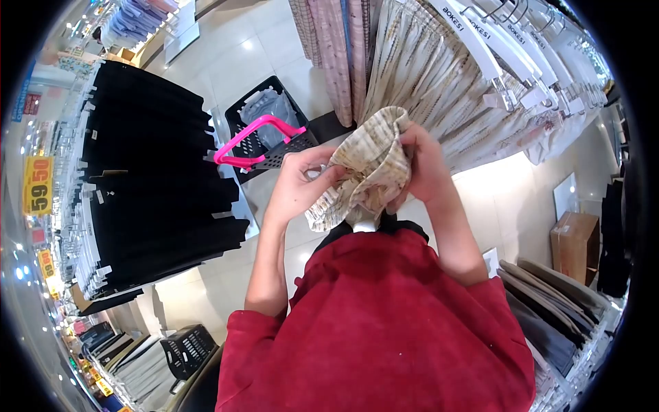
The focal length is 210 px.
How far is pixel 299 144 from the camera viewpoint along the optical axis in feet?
3.39

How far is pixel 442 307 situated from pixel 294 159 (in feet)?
0.94

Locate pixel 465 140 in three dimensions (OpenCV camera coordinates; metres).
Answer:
(0.355, -0.169, 0.392)

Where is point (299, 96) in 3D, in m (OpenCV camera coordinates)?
(-0.137, -0.856, 1.412)

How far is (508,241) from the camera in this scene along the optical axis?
119.2cm

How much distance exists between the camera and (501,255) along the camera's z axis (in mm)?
1193

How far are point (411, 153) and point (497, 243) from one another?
169.1cm

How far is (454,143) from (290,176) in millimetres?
447

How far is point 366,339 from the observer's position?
22.1cm

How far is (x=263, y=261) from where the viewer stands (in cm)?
31.3

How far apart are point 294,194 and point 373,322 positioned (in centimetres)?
19.9

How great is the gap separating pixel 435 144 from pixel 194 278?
6.991 ft

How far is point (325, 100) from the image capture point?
135.0cm

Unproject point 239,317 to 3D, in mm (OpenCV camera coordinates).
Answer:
(-129, 177, 300)

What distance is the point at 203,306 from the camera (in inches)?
69.82

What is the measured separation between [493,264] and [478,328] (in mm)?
1551

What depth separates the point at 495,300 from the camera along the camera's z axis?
199 millimetres

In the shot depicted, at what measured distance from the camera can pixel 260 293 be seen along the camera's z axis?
12.73 inches
